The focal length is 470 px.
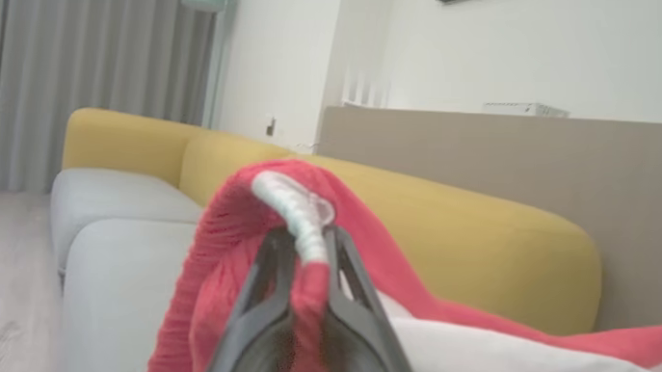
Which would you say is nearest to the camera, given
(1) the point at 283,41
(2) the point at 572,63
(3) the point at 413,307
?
(3) the point at 413,307

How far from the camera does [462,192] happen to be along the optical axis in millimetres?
1048

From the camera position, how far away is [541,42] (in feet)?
4.969

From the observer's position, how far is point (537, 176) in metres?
1.138

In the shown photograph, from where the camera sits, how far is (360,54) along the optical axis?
2.131 m

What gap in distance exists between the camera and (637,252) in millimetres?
926

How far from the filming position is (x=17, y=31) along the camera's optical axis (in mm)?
3023

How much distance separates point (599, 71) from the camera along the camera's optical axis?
4.389 feet

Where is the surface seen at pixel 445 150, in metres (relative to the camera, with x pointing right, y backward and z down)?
(0.336, -1.409, -0.102)

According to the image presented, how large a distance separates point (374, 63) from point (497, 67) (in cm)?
65.8

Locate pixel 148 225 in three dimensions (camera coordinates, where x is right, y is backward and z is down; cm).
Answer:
(-56.5, -143.2, 12.5)

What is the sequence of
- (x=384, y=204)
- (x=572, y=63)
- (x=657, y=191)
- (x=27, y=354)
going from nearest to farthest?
(x=657, y=191), (x=384, y=204), (x=27, y=354), (x=572, y=63)

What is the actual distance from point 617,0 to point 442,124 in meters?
0.561

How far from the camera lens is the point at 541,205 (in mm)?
1118

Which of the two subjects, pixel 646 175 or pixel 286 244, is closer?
pixel 286 244

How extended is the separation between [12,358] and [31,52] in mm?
2610

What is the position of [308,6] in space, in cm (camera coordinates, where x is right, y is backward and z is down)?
(-10.7, -230.1, -86.7)

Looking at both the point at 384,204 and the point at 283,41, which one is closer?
the point at 384,204

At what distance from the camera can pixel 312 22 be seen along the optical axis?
88.31 inches

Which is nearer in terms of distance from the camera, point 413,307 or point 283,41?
point 413,307

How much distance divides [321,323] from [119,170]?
2.872 m

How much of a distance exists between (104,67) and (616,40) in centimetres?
317.9

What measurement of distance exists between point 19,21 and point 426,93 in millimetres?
2781
